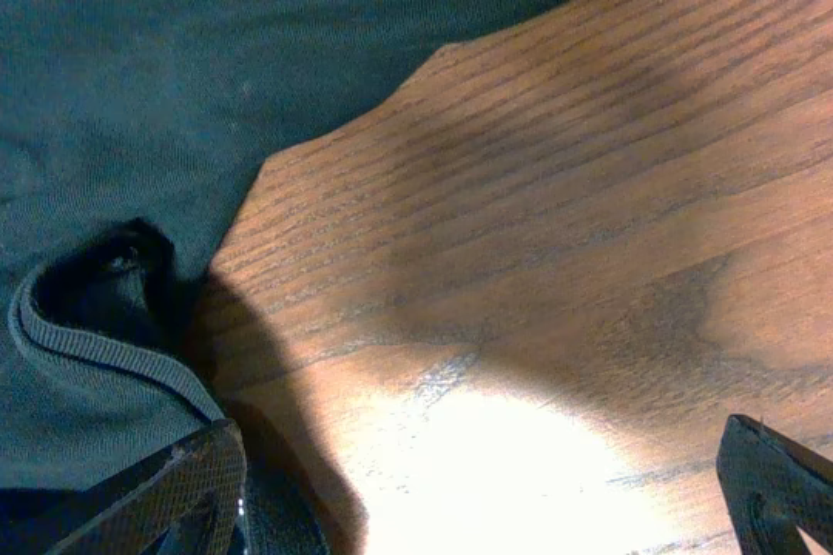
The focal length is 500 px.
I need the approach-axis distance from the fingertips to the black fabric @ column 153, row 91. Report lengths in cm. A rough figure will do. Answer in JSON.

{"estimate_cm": 10}

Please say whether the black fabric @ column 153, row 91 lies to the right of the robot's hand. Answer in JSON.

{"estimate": false}

